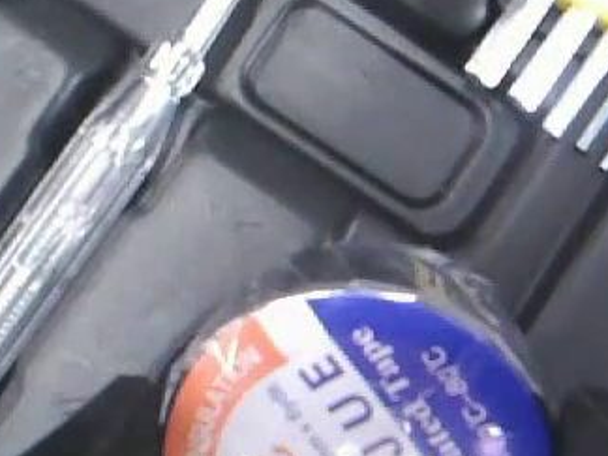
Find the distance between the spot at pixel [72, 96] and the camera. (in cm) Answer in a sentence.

In camera coordinates, the spot at pixel [72, 96] has a depth of 15.0cm.

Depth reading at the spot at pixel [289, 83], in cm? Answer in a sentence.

Looking through the camera, the spot at pixel [289, 83] is about 16.5cm away.

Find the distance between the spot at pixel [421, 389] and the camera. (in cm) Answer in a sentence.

In this image, the depth of the spot at pixel [421, 389] is roughly 11.3cm.

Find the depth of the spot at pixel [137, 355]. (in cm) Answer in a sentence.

Looking through the camera, the spot at pixel [137, 355] is about 14.9cm away.

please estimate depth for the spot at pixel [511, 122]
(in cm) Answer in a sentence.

The spot at pixel [511, 122] sits 16.2cm from the camera.

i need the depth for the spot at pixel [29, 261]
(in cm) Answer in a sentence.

The camera depth at the spot at pixel [29, 261] is 15.1cm.

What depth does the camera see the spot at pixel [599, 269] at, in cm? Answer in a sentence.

The spot at pixel [599, 269] appears at a camera distance of 15.2cm.

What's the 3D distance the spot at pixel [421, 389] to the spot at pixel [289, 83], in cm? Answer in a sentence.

Going straight from the spot at pixel [421, 389] to the spot at pixel [289, 83] covers 7.1cm.

